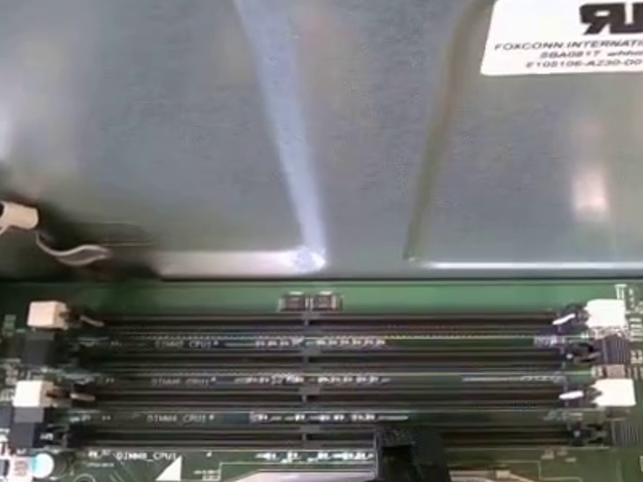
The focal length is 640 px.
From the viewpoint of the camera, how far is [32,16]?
0.271 feet

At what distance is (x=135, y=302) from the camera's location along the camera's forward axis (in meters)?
0.185

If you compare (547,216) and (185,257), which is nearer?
(547,216)

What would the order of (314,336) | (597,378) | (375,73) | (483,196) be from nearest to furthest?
(375,73), (483,196), (597,378), (314,336)

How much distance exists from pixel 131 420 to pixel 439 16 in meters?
0.141

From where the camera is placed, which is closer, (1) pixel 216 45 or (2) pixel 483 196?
(1) pixel 216 45

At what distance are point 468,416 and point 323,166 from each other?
90mm

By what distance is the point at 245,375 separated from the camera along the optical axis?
176mm

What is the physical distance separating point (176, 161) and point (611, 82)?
0.256 feet

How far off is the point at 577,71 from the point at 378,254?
0.278ft

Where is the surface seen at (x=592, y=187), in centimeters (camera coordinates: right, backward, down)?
(5.4, -12.3, -1.1)

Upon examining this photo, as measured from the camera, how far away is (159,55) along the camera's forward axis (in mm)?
91

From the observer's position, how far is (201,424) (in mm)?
173

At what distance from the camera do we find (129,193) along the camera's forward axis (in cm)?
13.9

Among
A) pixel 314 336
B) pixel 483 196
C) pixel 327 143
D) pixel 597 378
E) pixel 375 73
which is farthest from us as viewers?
pixel 314 336

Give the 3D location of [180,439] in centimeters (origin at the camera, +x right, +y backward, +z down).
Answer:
(-3.8, -17.3, 5.4)

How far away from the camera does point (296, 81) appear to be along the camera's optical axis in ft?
0.300

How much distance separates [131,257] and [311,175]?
0.077m

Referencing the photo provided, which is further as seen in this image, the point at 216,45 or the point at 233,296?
the point at 233,296

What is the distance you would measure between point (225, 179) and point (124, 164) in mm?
20

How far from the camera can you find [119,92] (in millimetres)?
100

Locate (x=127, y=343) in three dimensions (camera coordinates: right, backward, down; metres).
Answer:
(-0.054, -0.181, 0.029)

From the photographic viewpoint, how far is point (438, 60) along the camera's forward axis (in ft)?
0.274
